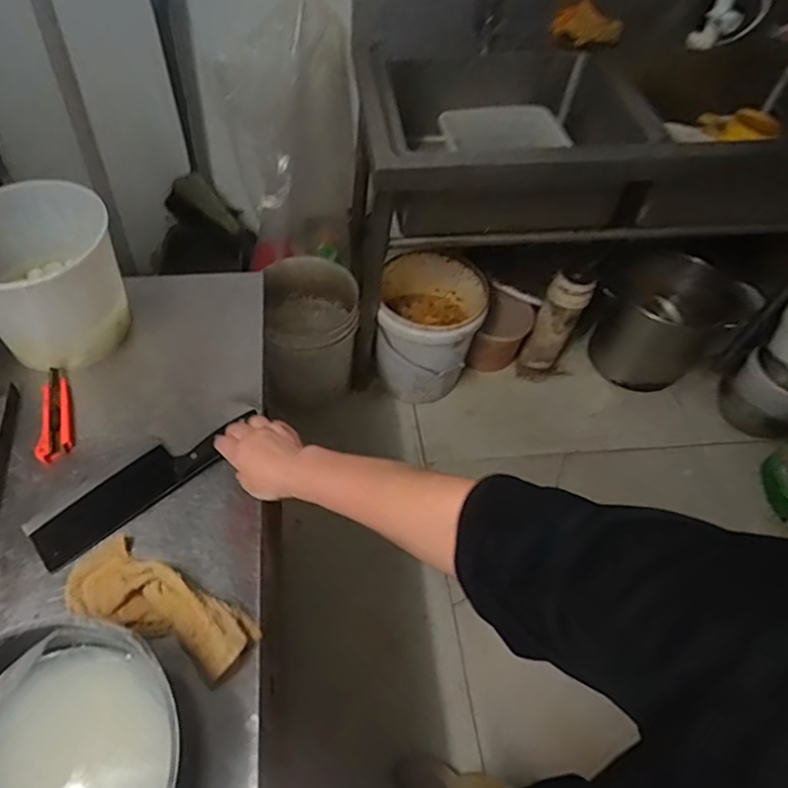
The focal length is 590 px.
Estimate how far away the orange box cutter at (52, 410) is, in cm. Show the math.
Edges: (64, 370), (50, 463)
Real size across the view ≈ 12.5 cm
Size in pixels = √((64 − 50)² + (463 − 370)²) = 94 px
Distance from the camera = focal length × real size / size in pixels = 590 × 12.5 / 94 = 78.5 cm
